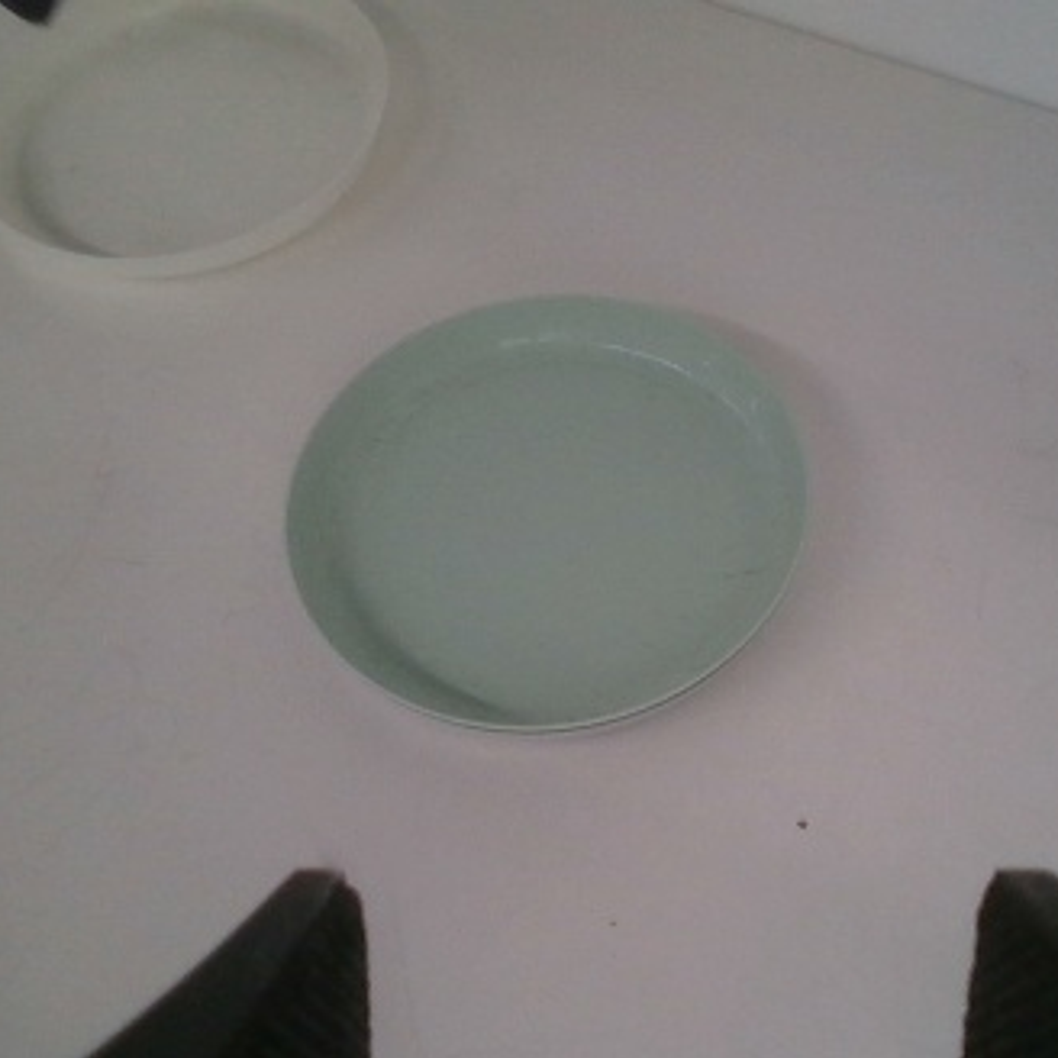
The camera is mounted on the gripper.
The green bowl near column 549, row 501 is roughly 184 mm across.
